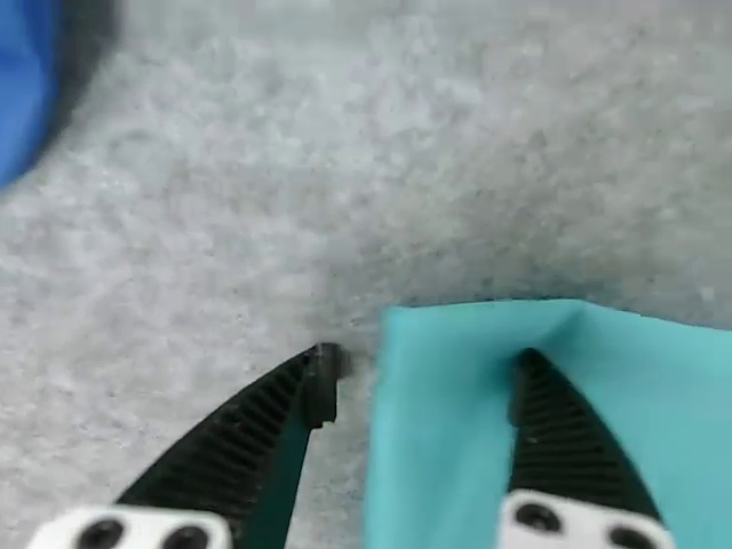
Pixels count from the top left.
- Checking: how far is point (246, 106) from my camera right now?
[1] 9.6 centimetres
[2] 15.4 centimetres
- 1
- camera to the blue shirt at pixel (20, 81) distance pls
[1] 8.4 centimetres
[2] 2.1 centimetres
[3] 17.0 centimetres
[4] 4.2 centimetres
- 1
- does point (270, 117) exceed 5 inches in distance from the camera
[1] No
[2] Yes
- 1
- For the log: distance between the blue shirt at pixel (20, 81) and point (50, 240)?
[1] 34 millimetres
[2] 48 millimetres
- 1
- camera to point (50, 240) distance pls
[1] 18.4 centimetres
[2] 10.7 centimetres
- 2
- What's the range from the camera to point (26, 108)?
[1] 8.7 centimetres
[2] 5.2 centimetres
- 1
